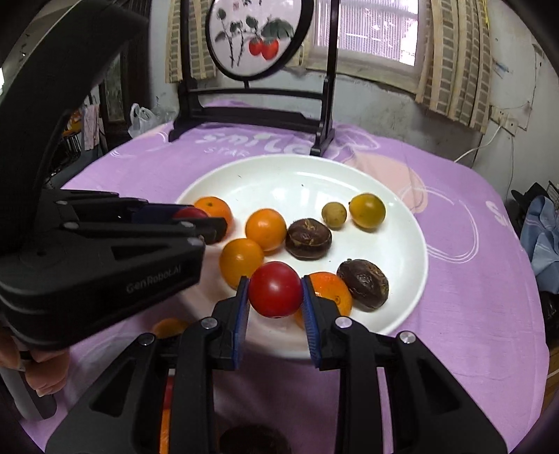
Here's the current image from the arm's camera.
What 3D move in camera directions (left/right, up/down, forward/back) takes the small red tomato @ (x=274, y=286) to the position of the plate @ (x=293, y=185)?
Answer:
Right: 2.4 cm, then up: 8.5 cm, then forward: 18.1 cm.
where is the orange @ (x=265, y=227) relative to the plate @ (x=293, y=185) in camera left/right, up/down, forward/back terms?
Answer:
Left: 3.3 cm, then down: 5.7 cm, then back: 10.4 cm.
In terms of the image's left and right, which way does the dark brown fruit @ (x=363, y=278) go to reach the orange @ (x=265, y=227)?
Answer:
Left.
To reach the dark brown fruit @ (x=363, y=278), which is stationary, would the small red tomato @ (x=274, y=286) move closer to the camera or farther from the camera?
Answer:
Farther.
